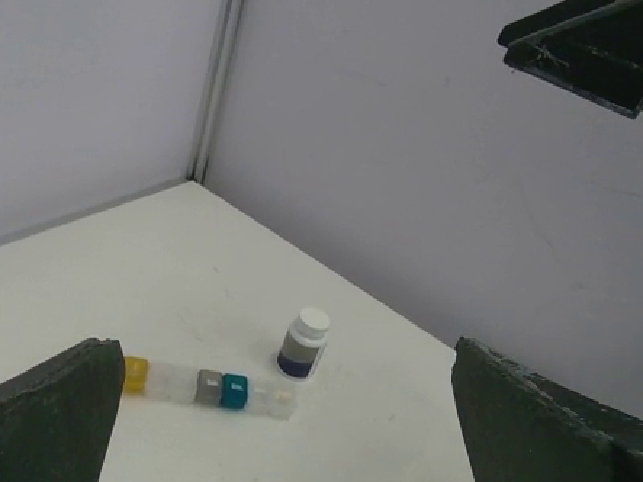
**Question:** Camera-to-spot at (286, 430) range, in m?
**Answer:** 0.636 metres

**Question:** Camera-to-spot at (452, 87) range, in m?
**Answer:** 0.803 metres

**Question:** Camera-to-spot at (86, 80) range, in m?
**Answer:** 0.761 metres

